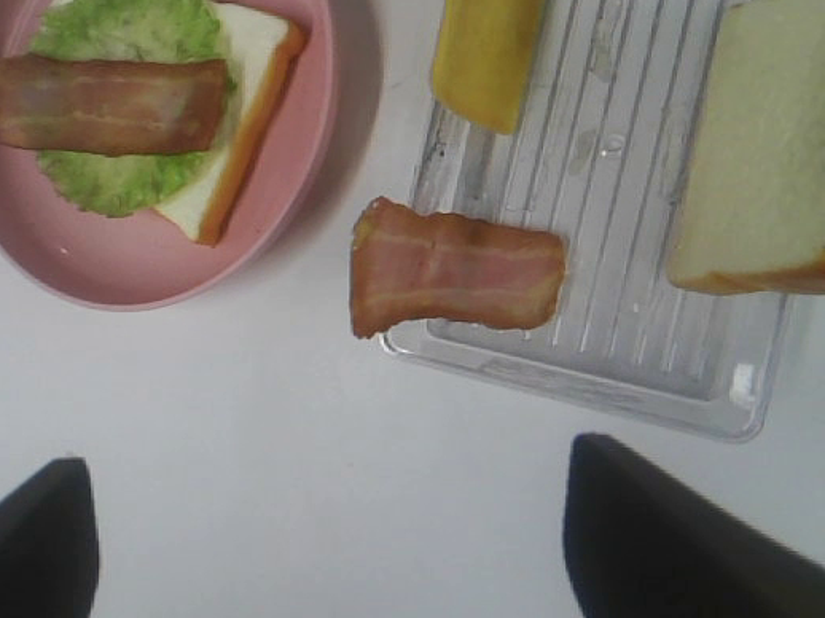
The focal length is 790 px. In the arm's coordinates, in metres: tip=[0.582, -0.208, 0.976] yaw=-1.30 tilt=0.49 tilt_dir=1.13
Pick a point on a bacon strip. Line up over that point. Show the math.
Bacon strip: at (440, 265)
Going straight down, the gripper lands at: (506, 344)
Gap right in the picture ≈ -0.023 m
Gap up in the picture ≈ 0.033 m
Picture right, in the arm's axes = (cos(yaw), sin(yaw)) = (cos(-1.30), sin(-1.30)) = (0.267, -0.964)
Picture up, in the arm's axes = (-sin(yaw), cos(yaw)) = (0.964, 0.267)
Move = gap right × picture right + gap up × picture up = -0.023 × (0.267, -0.964) + 0.033 × (0.964, 0.267) = (0.026, 0.031) m
New position = tip + move = (0.582, -0.208) + (0.026, 0.031) = (0.608, -0.177) m
Length of the move = √(0.026² + 0.031²) = 0.040 m
Lined up to begin with (within 0.02 m)? 0.040 ≥ 0.02, so no
